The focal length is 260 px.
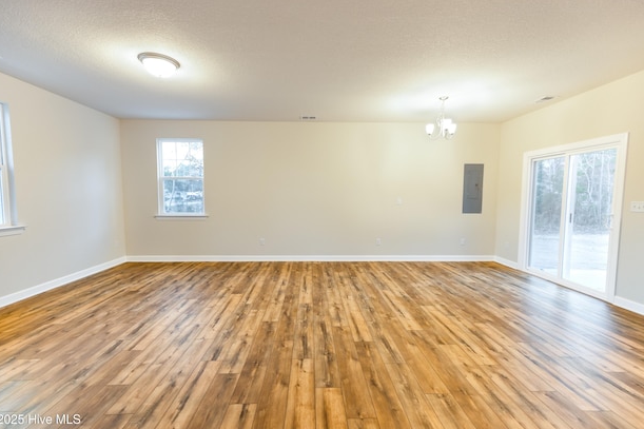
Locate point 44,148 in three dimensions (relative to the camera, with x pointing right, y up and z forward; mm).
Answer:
(-3738, 897, 3571)

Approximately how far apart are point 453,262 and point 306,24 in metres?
4.74

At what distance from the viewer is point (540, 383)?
5.85ft

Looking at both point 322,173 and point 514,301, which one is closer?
point 514,301

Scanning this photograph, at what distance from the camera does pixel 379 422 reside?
4.78ft

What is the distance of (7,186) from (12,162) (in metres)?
0.28

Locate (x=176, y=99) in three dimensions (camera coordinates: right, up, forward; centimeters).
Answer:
(-211, 167, 384)

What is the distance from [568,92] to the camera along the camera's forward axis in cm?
347

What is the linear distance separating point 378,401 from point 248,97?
381 centimetres

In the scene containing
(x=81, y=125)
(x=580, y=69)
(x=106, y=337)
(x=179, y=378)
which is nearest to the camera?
(x=179, y=378)

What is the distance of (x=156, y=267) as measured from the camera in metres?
4.76

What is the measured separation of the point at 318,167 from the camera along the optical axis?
513cm

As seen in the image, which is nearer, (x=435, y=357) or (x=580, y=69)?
(x=435, y=357)

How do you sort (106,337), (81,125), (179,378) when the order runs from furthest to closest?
(81,125)
(106,337)
(179,378)

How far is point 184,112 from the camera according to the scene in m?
4.47

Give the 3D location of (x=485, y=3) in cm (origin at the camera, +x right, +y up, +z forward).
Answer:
(117, 150, 187)

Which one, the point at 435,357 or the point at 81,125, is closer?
the point at 435,357

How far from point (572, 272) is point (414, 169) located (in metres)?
2.85

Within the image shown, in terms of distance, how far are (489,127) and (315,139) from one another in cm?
340

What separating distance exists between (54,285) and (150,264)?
55.4 inches

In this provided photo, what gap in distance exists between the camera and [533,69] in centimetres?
280

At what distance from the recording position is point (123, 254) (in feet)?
16.6

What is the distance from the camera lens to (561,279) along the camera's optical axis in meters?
3.86
